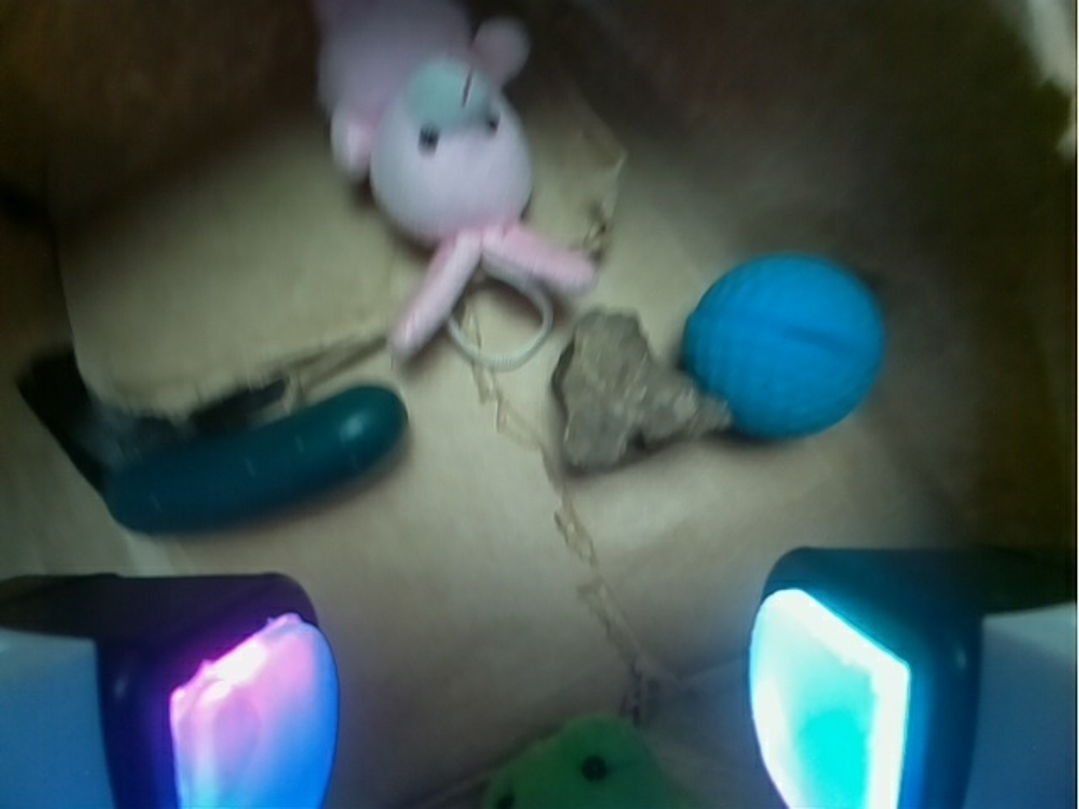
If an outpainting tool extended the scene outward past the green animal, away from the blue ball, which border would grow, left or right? left
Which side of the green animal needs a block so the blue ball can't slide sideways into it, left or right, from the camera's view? right
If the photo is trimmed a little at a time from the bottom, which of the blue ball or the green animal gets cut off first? the green animal
